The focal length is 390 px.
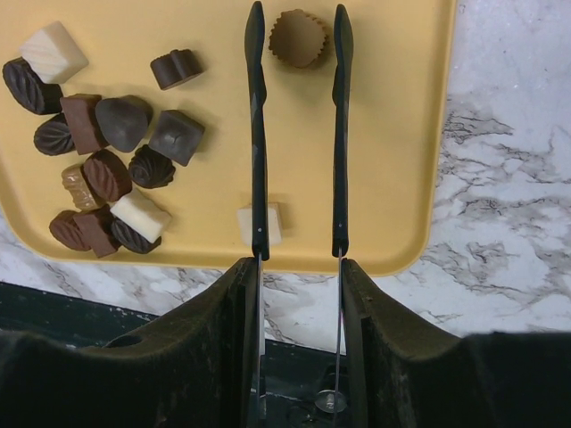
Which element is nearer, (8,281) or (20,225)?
(20,225)

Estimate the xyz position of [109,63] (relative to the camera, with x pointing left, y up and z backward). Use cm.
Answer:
(10.7, 9.2, -24.3)

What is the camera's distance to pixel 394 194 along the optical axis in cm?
24.6

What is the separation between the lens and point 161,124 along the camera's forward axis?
23.7cm

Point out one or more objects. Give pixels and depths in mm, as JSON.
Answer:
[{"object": "tray", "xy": [397, 134], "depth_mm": 228}, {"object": "tan chocolate", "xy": [297, 41], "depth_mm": 200}]

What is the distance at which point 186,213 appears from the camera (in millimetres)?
285

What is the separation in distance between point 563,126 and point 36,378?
26.2cm

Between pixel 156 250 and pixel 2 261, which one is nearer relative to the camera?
pixel 156 250

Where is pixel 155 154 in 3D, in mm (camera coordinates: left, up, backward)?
(84, 39, -260)

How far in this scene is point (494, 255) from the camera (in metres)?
0.257

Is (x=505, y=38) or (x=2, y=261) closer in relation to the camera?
(x=505, y=38)

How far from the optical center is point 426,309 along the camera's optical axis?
0.289m

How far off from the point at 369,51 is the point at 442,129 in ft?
0.195

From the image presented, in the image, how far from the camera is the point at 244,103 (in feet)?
0.784

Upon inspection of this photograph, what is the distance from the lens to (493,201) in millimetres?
240

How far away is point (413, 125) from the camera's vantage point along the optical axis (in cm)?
22.4

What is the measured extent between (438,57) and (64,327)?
1.261 feet
